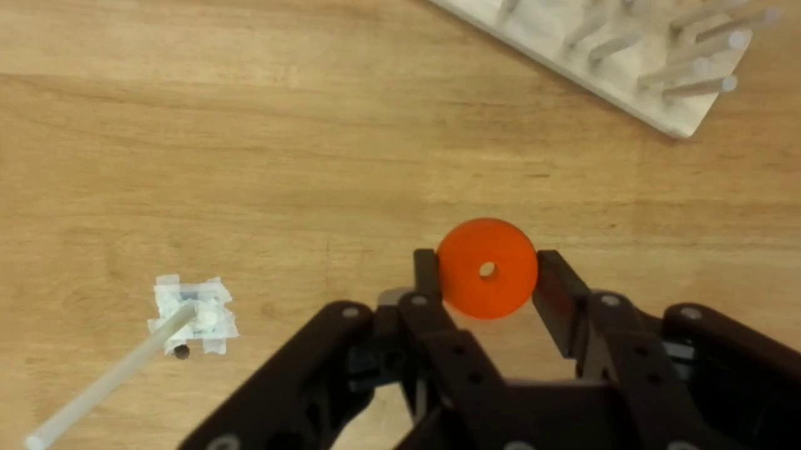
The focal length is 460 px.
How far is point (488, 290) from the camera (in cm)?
16.5
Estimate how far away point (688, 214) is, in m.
0.239
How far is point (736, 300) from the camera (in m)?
0.247
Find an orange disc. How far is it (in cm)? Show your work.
Position in the image: (485, 252)
Opposite edges: (483, 218), (493, 318)
Size in the image = sqrt((493 - 483)**2 + (318 - 218)**2) = 100 px
True size ~ 3.7 cm
Depth = focal length * true size / size in the image = 460 * 3.7 / 100 = 17.0 cm
